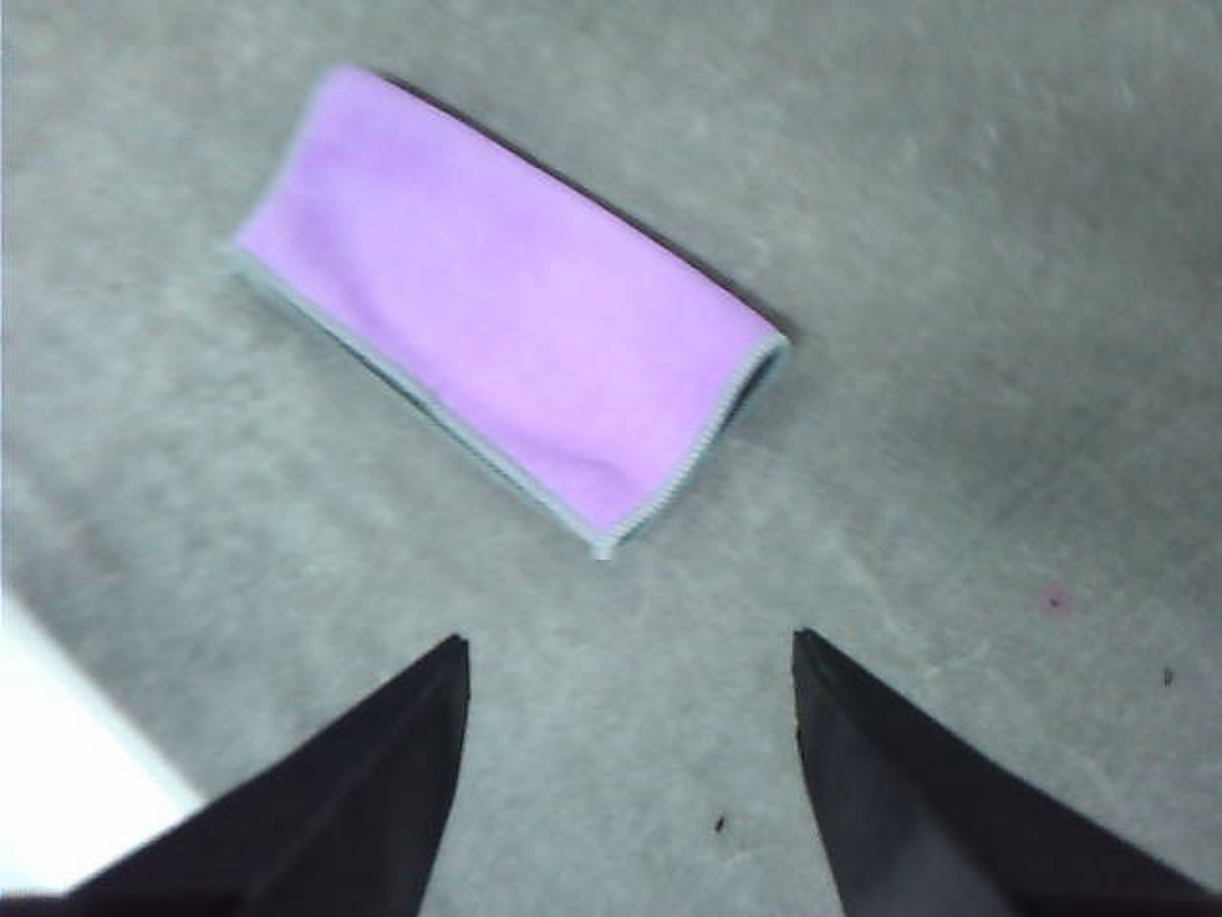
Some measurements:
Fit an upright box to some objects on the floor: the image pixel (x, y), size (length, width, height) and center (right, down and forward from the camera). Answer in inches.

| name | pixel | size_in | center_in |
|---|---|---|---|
| purple cloth | [575, 354] | [9.3, 4.2, 0.9] | [-2.1, -2.7, 14.0] |

